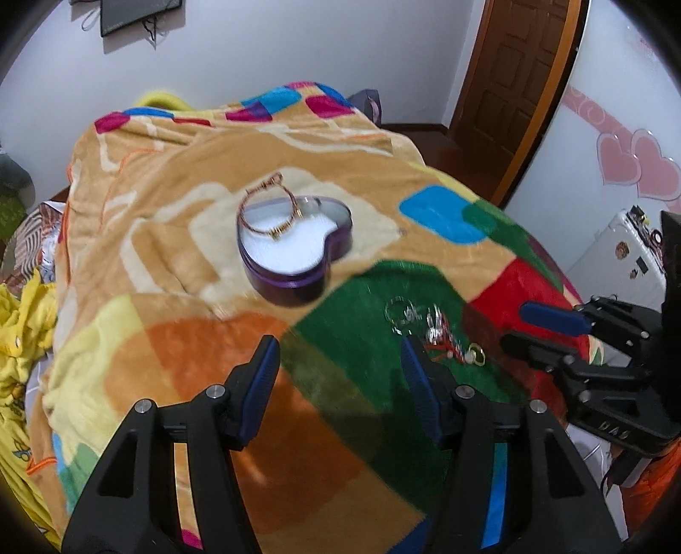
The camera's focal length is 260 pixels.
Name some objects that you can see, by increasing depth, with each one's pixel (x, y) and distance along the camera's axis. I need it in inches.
- colorful patterned blanket: [157, 301], 6.0 in
- gold ring: [479, 360], 6.8 in
- purple heart-shaped box: [306, 286], 7.2 in
- copper wire bracelet: [276, 180], 9.4 in

